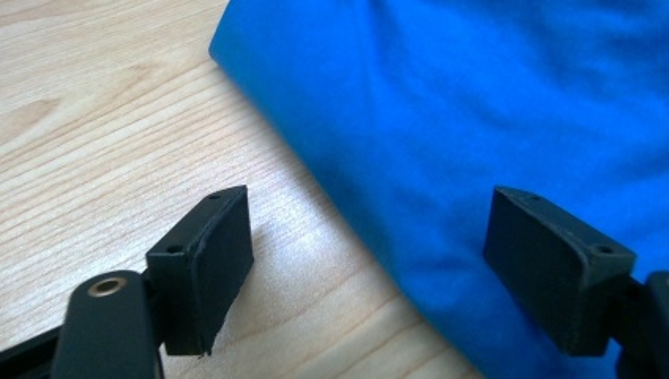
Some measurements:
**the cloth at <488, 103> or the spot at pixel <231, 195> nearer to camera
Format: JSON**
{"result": "spot at pixel <231, 195>"}

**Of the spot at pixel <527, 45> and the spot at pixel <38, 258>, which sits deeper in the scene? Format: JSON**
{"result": "spot at pixel <527, 45>"}

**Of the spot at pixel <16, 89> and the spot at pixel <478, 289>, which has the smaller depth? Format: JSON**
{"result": "spot at pixel <478, 289>"}

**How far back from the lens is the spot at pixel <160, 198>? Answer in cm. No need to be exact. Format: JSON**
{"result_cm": 11}

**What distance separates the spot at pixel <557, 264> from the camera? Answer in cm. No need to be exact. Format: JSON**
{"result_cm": 7}

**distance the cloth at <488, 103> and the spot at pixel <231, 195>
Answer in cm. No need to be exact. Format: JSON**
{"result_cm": 9}

